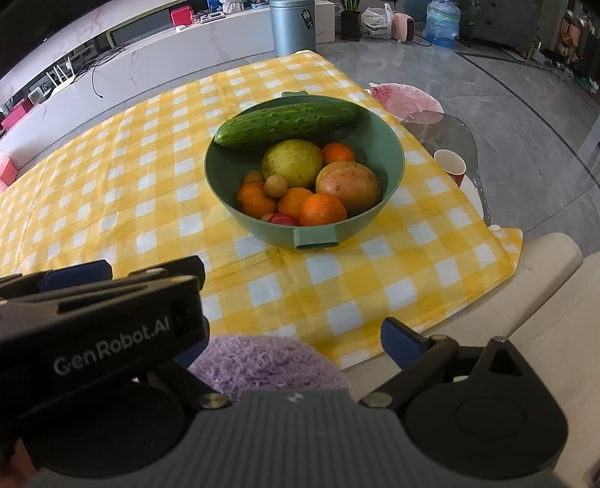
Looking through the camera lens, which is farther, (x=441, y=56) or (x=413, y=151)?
(x=441, y=56)

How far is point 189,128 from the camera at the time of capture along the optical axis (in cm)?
41.8

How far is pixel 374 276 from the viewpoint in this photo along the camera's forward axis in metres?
0.274

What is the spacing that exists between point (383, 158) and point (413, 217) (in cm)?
7.7

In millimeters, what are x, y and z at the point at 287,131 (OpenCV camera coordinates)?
(-9, -128, 278)

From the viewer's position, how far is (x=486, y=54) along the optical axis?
5.094 ft

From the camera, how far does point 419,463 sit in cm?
3.5

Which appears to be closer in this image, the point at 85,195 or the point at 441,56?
the point at 85,195

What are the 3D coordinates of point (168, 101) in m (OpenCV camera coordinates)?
(-0.265, -0.316, 0.481)

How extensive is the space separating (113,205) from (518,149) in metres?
1.528

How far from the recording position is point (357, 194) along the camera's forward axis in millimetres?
267

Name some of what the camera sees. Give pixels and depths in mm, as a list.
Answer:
- round green plastic colander bowl (257, 158): 326 mm

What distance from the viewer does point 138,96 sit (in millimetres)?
1324

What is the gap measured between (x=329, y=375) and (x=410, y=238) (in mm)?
188

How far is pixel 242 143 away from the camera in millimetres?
275

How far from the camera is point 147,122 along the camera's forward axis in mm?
451

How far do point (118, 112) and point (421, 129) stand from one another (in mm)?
1606

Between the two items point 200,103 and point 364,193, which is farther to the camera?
point 200,103
